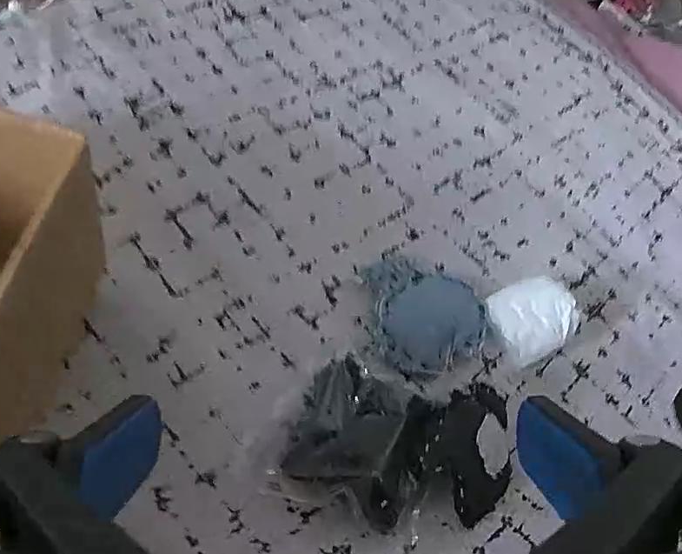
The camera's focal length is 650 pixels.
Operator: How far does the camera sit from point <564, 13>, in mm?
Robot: 536 mm
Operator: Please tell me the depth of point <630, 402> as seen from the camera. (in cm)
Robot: 32.8 cm
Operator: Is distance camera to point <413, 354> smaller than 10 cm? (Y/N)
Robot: N
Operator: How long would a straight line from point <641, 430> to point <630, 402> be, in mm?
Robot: 18 mm
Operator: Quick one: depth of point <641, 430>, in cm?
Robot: 31.8 cm
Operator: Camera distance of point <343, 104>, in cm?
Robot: 39.6 cm
